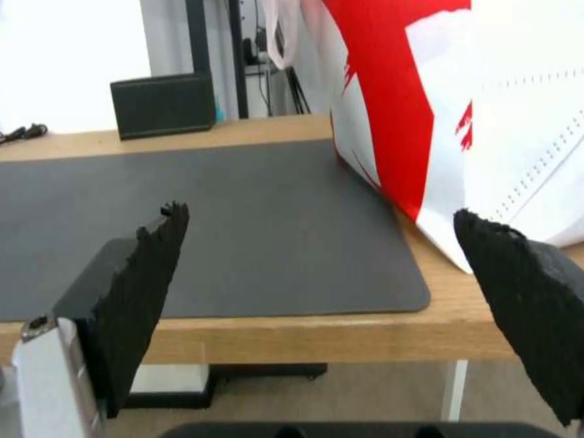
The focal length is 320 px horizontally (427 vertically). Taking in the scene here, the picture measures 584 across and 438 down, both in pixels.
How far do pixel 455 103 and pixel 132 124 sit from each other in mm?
695

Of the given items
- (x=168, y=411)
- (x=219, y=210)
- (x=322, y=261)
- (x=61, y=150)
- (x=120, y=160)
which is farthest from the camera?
(x=168, y=411)

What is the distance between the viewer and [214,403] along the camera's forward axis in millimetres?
1167

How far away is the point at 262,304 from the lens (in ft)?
0.659

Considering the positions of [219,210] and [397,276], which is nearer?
[397,276]

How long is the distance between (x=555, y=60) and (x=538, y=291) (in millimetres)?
179

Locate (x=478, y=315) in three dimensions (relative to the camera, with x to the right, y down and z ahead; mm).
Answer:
(111, 43, 187)

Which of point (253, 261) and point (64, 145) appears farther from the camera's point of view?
point (64, 145)

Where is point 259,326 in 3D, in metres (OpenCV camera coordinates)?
(-0.019, 0.047, 0.185)

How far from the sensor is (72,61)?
83.1cm

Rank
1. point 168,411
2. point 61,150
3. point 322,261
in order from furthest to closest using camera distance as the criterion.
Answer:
point 168,411 → point 61,150 → point 322,261

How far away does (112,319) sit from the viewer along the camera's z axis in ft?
0.267

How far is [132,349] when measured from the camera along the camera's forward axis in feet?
0.295

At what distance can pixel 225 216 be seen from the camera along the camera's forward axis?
0.310 meters

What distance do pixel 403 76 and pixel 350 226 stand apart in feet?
0.339

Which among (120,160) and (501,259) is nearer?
(501,259)

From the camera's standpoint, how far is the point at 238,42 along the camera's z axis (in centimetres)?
141.0

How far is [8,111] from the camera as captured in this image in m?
0.878

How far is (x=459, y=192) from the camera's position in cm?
21.7

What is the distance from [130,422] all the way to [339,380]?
771 millimetres

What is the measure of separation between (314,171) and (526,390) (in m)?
1.147

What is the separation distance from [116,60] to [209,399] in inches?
35.55

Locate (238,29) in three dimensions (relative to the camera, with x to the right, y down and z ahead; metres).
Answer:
(-0.238, -0.634, 1.391)
